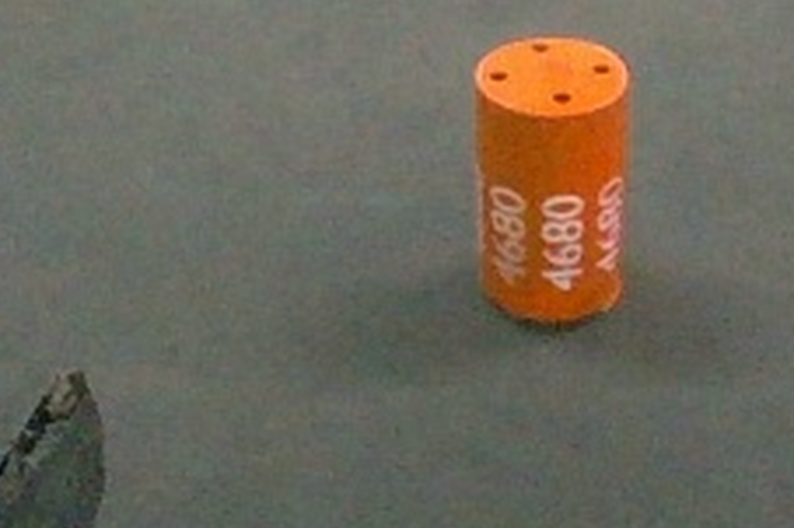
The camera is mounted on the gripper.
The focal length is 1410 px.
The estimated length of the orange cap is 8.8 centimeters.
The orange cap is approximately 4.2 centimeters in width.
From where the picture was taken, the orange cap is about 40.3 centimeters away.
